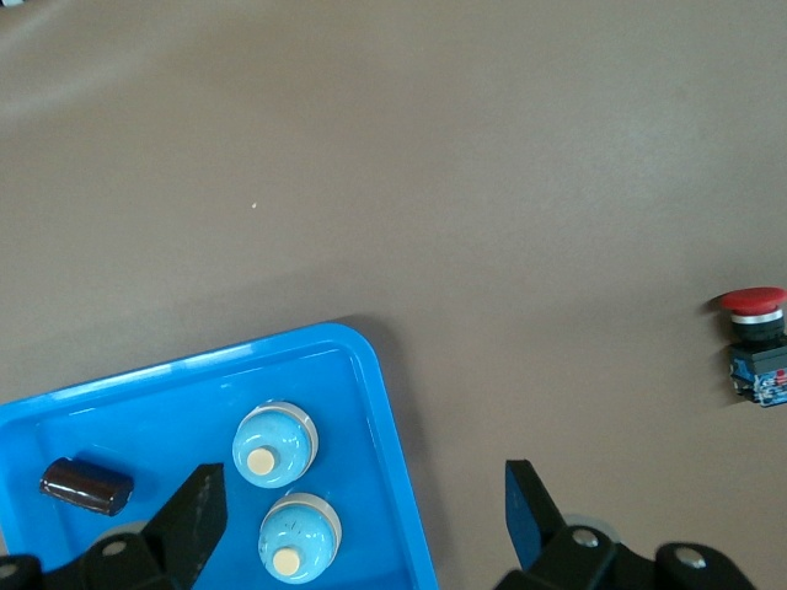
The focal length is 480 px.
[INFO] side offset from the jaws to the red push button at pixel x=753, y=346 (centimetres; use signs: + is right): +26.2
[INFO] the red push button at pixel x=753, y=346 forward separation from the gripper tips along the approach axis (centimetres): 16.5
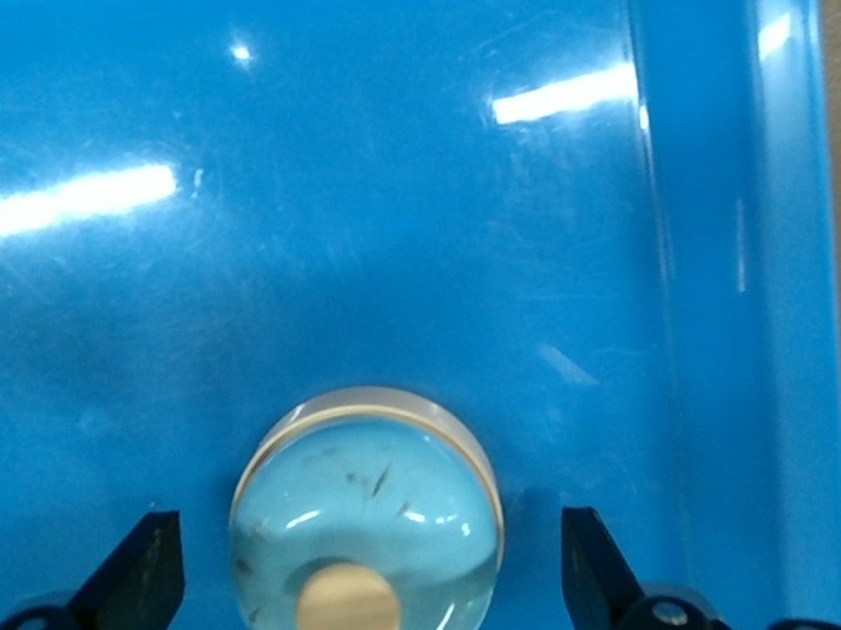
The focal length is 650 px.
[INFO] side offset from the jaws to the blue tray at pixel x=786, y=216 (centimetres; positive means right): +8.1
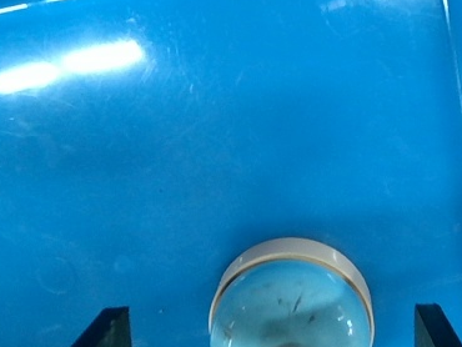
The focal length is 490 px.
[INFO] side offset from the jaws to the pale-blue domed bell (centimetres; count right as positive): +0.7
